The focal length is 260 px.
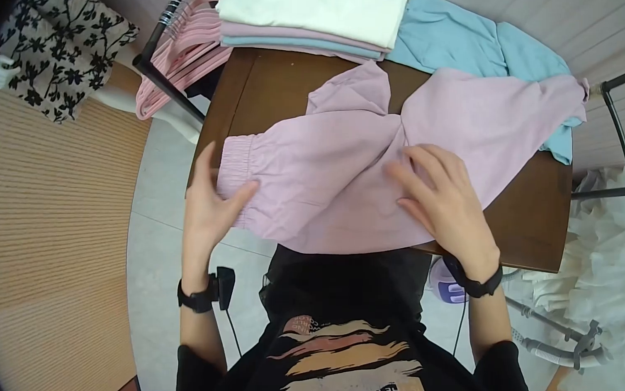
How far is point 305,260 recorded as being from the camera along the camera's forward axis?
53.6 cm

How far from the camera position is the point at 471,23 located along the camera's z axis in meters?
0.377

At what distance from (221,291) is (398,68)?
0.468 metres

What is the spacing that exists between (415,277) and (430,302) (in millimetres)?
659

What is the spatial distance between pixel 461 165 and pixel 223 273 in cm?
36.3

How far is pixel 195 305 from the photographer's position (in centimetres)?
30.8

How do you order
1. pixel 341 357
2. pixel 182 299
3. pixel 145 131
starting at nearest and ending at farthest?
pixel 341 357 < pixel 182 299 < pixel 145 131

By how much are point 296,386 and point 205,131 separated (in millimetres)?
413

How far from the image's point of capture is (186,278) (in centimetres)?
30.3

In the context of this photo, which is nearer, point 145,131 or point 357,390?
point 357,390

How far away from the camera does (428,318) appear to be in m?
1.016

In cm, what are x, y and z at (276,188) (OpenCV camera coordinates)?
(-5.3, -1.0, 37.3)

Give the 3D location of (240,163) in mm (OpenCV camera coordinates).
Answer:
(-107, -47, 367)

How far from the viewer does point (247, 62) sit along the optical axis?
1.358ft

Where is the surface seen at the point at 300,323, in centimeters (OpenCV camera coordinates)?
(-2.2, 19.0, 34.8)

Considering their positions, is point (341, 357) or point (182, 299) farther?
point (182, 299)

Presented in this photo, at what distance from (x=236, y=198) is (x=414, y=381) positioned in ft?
1.040

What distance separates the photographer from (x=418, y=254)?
54.6 centimetres

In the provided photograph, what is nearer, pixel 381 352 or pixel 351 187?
pixel 381 352

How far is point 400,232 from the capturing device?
14.46 inches

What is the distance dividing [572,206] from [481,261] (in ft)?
4.022

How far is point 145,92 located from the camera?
487 millimetres

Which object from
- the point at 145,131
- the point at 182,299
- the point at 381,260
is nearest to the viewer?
the point at 182,299
